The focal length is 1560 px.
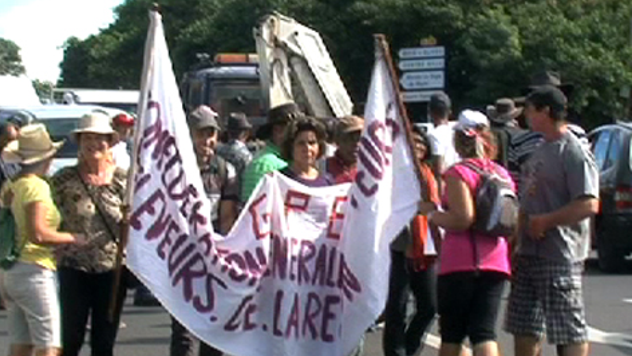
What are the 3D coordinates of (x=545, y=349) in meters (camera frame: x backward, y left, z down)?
(-11.77, -1.73, 1.30)

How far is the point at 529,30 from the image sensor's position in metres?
37.1

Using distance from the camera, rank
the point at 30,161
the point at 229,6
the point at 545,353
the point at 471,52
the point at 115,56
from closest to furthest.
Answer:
the point at 30,161, the point at 545,353, the point at 471,52, the point at 229,6, the point at 115,56

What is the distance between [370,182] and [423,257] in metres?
1.29

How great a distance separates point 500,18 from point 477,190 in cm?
2972

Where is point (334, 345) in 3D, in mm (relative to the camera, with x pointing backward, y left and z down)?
(-8719, -101, 942)

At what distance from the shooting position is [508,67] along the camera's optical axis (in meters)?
37.1

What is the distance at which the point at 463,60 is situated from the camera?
39.7m

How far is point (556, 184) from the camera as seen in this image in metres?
8.91

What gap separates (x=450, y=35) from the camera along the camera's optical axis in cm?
4032

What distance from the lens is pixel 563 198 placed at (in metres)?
8.91

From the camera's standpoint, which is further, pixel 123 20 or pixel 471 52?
pixel 123 20

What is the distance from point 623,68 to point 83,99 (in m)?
12.3

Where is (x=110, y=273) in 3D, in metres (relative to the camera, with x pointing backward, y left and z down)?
(-8.51, 1.13, 0.52)

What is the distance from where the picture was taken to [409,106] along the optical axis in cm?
3486

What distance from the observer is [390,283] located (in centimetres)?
984

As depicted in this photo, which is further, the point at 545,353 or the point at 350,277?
the point at 545,353

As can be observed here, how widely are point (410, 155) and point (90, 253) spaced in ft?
6.06

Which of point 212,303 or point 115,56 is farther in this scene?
point 115,56

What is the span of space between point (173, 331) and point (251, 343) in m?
0.58

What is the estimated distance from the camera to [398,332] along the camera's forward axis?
32.3ft

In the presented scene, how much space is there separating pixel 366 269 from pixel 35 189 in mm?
1868

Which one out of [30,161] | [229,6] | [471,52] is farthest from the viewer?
[229,6]
